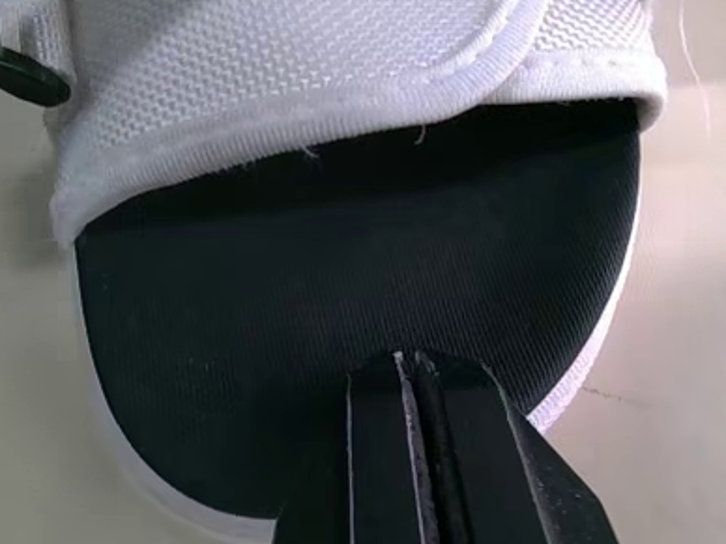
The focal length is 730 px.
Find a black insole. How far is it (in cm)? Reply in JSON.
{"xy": [466, 236], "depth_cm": 11.3}
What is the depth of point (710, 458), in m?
0.104
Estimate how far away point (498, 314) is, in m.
0.109
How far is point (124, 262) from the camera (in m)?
0.116
